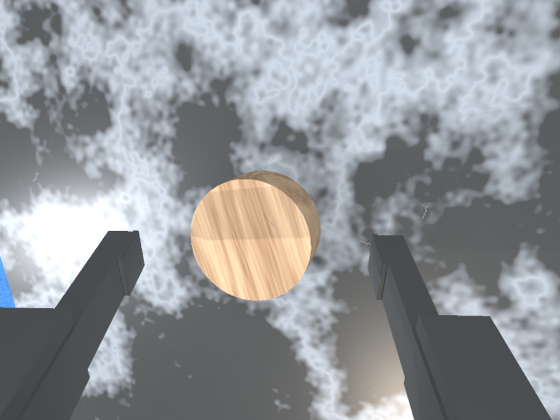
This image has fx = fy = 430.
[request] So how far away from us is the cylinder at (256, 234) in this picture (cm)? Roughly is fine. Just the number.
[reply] 17
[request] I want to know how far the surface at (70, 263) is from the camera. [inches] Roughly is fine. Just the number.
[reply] 9
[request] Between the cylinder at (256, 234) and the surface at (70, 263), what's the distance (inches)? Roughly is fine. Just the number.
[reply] 5
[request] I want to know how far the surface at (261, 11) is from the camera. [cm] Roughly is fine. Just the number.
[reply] 18
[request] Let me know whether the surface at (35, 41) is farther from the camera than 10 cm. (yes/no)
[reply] yes
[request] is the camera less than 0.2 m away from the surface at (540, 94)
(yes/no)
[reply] yes
